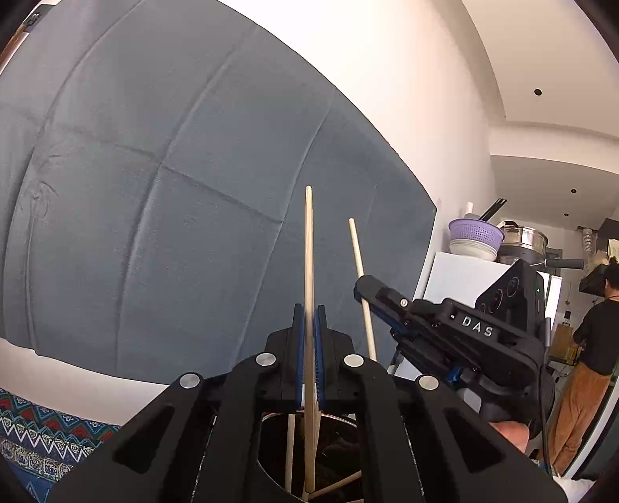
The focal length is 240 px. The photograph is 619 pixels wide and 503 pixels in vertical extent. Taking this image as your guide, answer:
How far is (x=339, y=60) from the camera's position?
40.6 centimetres

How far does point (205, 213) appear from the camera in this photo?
0.303m

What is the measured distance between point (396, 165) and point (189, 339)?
1.971 ft

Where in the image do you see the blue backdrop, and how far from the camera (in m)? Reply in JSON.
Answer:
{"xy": [149, 191], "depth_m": 0.248}

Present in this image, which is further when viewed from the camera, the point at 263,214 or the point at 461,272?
the point at 461,272

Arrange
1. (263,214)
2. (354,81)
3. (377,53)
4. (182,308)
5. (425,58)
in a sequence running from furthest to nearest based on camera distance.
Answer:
1. (425,58)
2. (377,53)
3. (354,81)
4. (263,214)
5. (182,308)

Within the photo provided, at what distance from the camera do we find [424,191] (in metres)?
0.715

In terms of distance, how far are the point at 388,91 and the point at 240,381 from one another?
69.4cm

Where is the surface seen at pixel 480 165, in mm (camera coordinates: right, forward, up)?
(1162, 1289, 588)

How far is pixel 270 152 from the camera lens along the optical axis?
0.352 metres

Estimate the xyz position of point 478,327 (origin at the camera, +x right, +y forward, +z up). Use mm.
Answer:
(102, 117, -46)

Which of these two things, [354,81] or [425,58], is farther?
[425,58]

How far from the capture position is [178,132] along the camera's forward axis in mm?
257

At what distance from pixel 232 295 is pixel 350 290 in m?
0.273

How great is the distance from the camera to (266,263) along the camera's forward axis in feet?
1.243

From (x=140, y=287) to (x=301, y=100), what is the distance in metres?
0.389

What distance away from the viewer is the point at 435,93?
2.388ft

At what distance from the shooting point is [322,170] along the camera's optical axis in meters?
0.425
